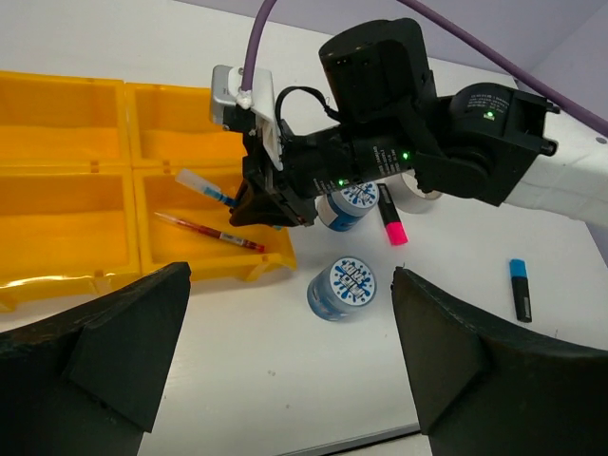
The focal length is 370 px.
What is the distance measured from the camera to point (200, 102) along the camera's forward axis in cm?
47.7

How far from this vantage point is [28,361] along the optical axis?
0.06m

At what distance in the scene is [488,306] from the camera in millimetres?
583

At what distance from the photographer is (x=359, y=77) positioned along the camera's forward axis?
0.26m

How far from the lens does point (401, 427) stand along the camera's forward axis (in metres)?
0.45

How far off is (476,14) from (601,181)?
2.159 feet

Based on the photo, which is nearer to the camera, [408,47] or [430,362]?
[430,362]

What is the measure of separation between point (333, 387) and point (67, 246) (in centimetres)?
34.3

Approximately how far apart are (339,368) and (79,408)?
1.352 ft

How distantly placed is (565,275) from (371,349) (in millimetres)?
446

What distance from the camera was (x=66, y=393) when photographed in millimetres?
74

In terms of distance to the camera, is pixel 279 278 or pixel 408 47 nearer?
pixel 408 47

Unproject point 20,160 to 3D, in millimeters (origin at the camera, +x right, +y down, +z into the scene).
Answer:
(-273, -69, 355)

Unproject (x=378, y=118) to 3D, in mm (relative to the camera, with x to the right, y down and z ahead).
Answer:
(56, -85, 280)

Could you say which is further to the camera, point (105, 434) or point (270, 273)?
point (270, 273)

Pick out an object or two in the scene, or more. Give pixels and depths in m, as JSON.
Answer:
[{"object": "blue cap", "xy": [517, 268], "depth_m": 0.624}, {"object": "blue pen", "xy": [205, 185], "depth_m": 0.364}, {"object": "tray", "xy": [66, 190], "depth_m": 0.381}]

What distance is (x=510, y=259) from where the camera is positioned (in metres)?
0.64

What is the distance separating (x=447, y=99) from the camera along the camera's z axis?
29.4cm
